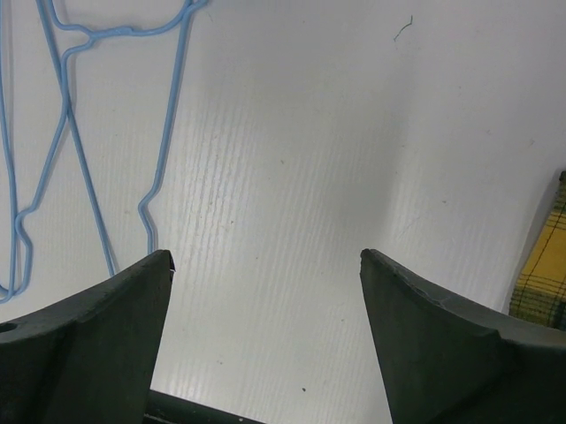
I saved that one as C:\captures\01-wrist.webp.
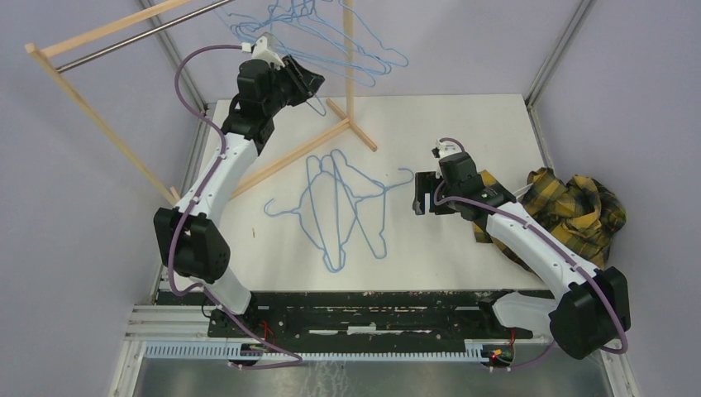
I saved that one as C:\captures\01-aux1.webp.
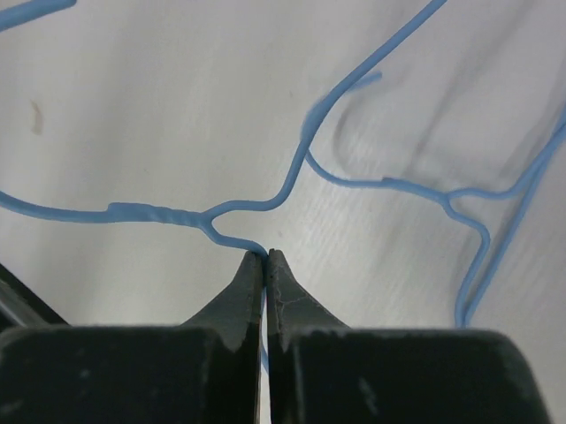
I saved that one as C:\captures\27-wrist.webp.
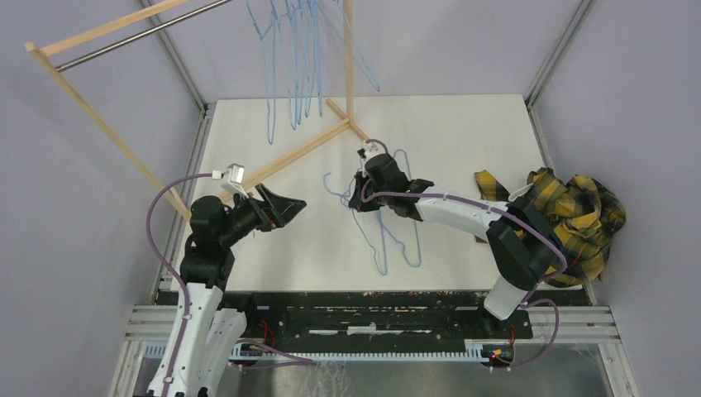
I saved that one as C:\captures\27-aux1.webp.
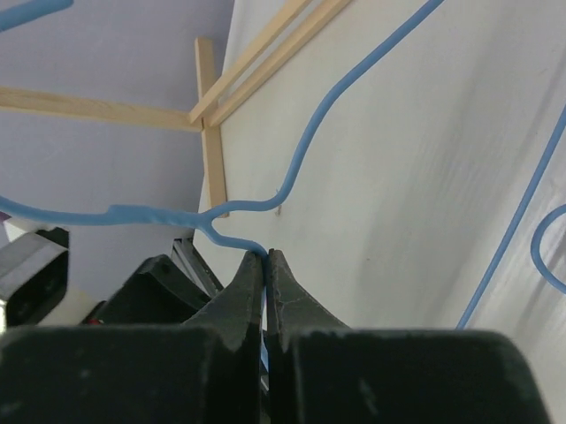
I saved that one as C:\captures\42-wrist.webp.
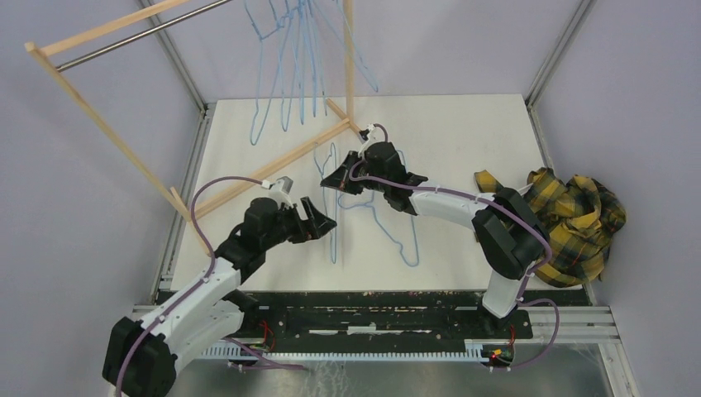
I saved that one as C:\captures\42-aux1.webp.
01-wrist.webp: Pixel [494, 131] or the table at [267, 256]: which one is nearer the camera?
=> Pixel [494, 131].
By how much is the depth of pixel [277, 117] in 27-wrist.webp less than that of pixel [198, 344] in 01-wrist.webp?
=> 0.075 m.
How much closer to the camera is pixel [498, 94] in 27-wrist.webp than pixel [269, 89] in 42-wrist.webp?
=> 0.248 m.
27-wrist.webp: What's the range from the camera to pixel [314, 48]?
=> 0.215 m.
